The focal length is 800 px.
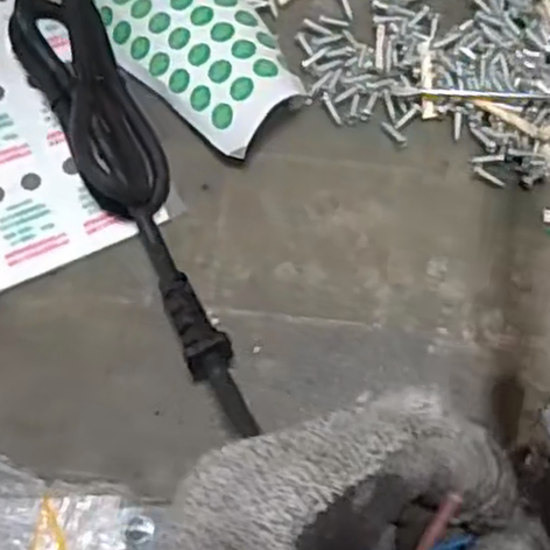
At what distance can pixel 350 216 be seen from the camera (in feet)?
1.045

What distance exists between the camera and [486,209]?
1.037ft

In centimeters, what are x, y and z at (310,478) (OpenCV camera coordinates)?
(0.8, 4.3, 16.7)

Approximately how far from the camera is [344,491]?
16.5 cm

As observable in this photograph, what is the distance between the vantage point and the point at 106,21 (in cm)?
34.5

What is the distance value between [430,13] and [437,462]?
0.228 meters

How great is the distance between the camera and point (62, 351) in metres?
0.309

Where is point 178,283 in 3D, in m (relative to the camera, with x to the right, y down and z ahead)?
(-0.034, 0.004, 0.294)

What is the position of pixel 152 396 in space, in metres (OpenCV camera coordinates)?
(-0.045, 0.046, 0.300)

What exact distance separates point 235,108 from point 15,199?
9.5cm

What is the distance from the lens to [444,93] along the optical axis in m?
0.327

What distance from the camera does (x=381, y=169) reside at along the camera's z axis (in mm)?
324

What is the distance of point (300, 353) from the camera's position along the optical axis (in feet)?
1.000

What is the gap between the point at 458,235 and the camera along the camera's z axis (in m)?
0.314

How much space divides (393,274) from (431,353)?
0.034 metres

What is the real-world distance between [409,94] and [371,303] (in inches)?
3.51

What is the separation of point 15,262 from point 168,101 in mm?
88
